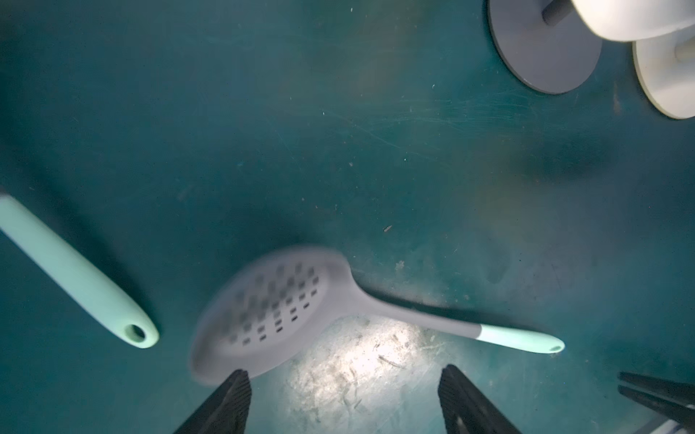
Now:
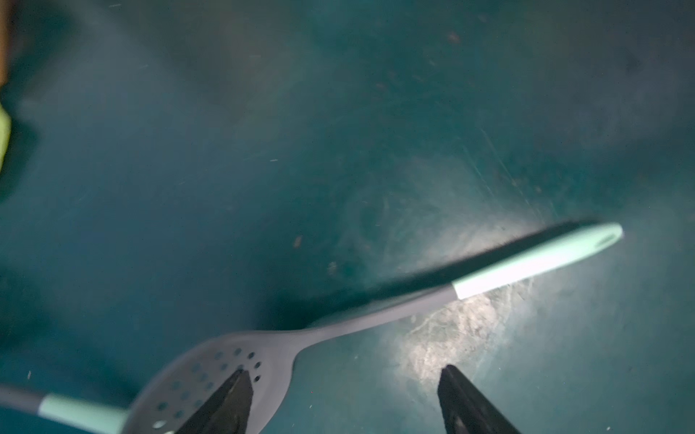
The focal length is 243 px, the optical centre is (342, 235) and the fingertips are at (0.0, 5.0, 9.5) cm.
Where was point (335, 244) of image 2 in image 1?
[411, 249]
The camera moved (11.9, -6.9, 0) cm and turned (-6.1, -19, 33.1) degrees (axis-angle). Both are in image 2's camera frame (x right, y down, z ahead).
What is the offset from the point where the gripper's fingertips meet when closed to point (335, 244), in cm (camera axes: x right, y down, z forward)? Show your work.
Match in image 1: (411, 249)
Lens distortion: small
Without the rotation = (411, 249) rotated by (6.1, 19, -33.1) degrees = (495, 152)
Disparity in x = 495 - 335 = 160 px
Pixels from centre = 495 - 342 = 153 px
Depth = (focal length * move right - pixels from centre * move ahead) / disparity = (243 * 11.9 - 153 * 0) / 160 = (2891.7 - 0) / 160 = 2891.7 / 160 = 18.1 cm
Right of the camera = (x - centre x) * depth / focal length = (335 - 342) * 18.1 / 243 = -0.5 cm
Down from the camera = (y - centre y) * depth / focal length = (244 - 235) * 18.1 / 243 = 0.7 cm
Offset = (right, down, depth) - fingertips = (-0.5, 0.7, 18.1) - (0.0, 5.0, 9.5) = (-0.5, -4.3, 8.6) cm
Between the fingers? no
